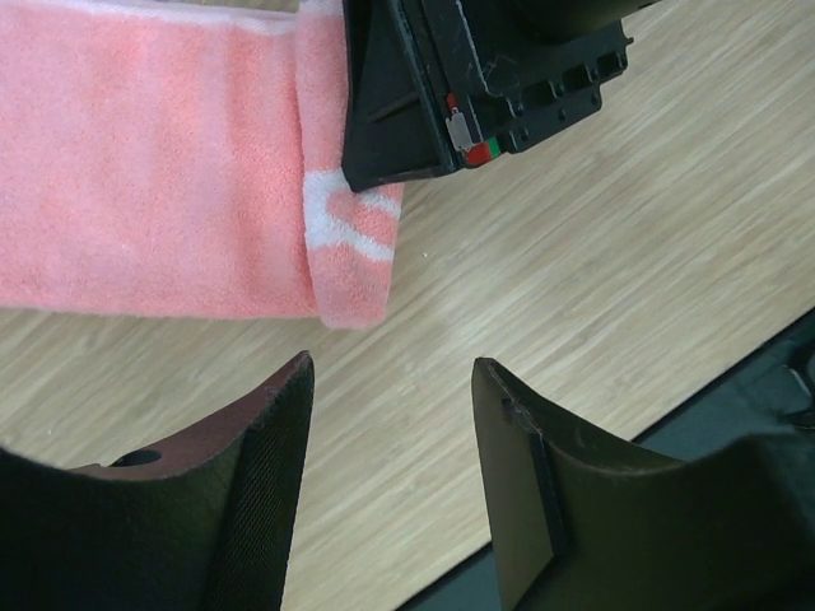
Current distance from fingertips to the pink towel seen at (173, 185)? About 13.4 cm.
